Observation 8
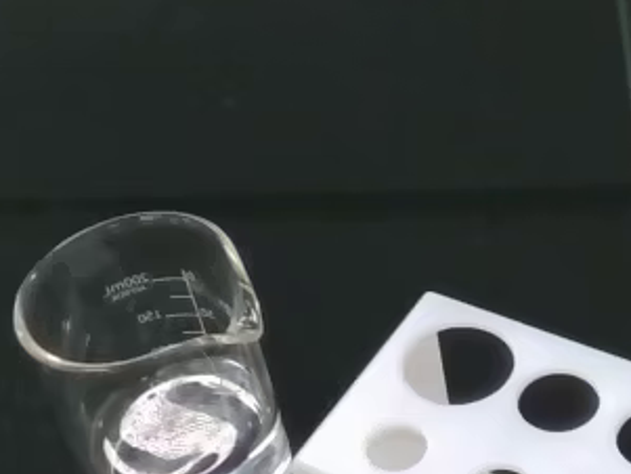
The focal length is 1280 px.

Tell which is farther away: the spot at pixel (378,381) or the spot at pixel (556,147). Looks like the spot at pixel (556,147).
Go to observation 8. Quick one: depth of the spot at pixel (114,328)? The spot at pixel (114,328) sits about 429 mm away.
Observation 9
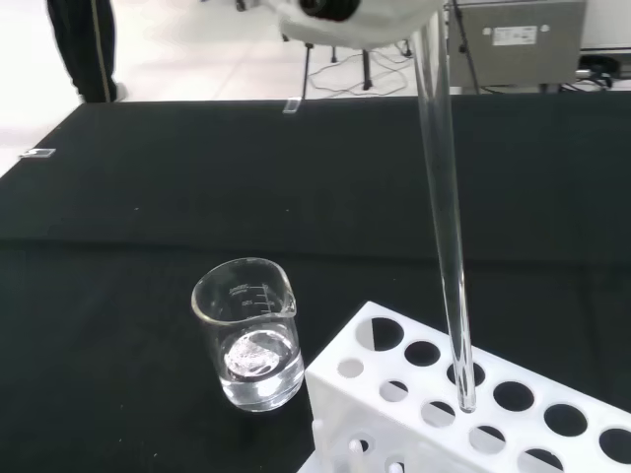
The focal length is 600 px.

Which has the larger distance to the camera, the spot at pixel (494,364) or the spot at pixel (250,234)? I think the spot at pixel (250,234).
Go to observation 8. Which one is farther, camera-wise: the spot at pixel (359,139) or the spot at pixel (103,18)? The spot at pixel (103,18) is more distant.
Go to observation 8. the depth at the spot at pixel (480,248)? Looks like 514 mm.
